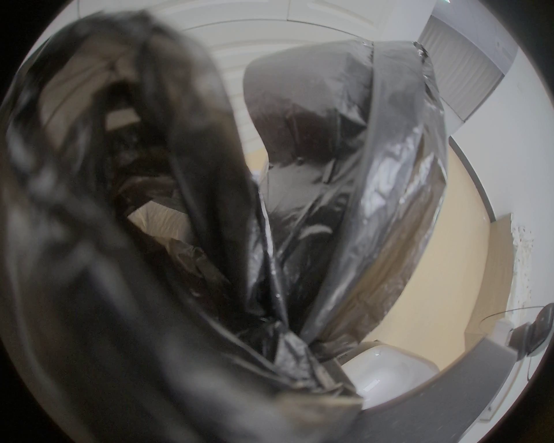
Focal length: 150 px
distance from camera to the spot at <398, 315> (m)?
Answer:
0.384 m.
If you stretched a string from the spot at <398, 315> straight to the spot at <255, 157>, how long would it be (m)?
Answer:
0.793 m.
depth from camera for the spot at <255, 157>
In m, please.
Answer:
0.537 m.
